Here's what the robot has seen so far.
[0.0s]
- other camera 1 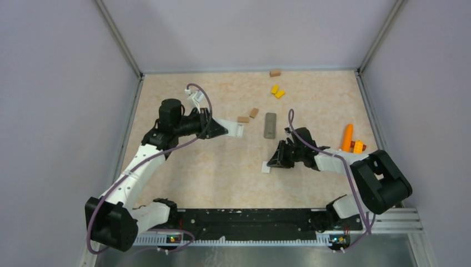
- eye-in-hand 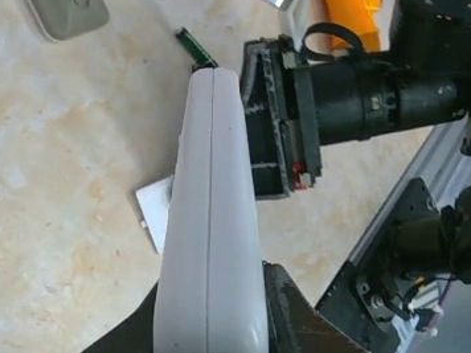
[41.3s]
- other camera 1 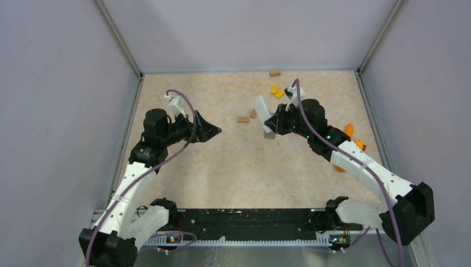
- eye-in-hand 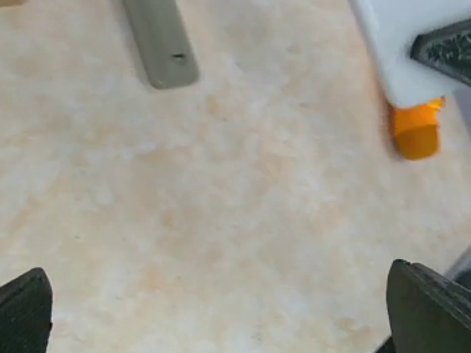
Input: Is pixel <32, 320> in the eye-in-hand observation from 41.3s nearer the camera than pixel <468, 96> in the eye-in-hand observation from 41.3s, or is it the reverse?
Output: pixel <32, 320> in the eye-in-hand observation from 41.3s
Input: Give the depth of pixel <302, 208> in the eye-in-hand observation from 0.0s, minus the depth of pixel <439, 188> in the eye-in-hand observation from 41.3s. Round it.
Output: -7 inches
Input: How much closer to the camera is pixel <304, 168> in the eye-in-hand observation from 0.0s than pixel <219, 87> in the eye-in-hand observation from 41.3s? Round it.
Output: 5 inches
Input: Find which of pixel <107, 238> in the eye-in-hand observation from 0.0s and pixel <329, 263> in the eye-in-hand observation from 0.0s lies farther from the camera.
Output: pixel <329, 263> in the eye-in-hand observation from 0.0s
